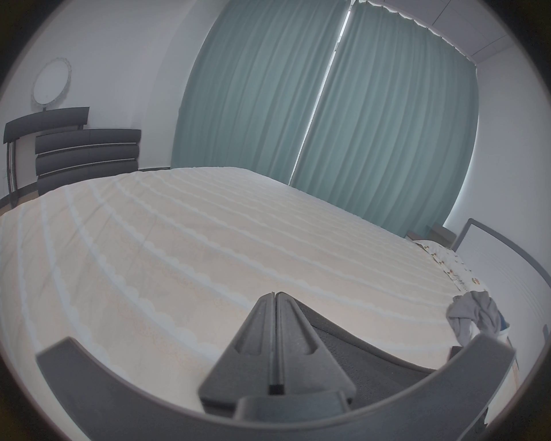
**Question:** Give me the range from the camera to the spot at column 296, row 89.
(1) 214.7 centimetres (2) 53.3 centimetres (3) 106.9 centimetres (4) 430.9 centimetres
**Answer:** 3

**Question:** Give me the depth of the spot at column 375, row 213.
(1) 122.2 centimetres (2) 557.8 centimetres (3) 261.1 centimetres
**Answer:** 1

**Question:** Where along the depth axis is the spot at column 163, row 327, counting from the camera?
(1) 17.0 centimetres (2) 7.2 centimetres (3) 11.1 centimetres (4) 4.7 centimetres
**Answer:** 3

